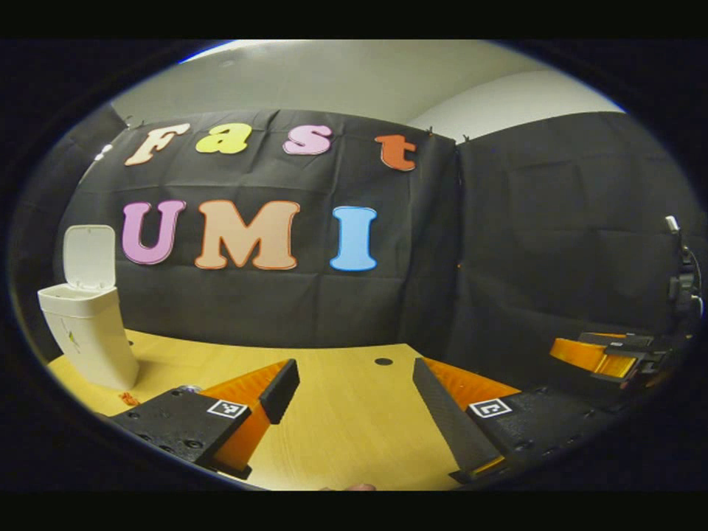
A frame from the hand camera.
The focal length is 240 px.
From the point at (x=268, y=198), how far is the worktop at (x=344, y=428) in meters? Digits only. 0.780
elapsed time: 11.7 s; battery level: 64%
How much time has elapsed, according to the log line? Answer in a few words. 11.7 seconds
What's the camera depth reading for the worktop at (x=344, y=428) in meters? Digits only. 0.363
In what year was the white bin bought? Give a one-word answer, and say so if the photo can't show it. Unknown
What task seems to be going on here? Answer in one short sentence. The gripper seems to be clearing rubbish from the table into the white bin.
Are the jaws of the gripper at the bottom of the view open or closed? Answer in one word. Open
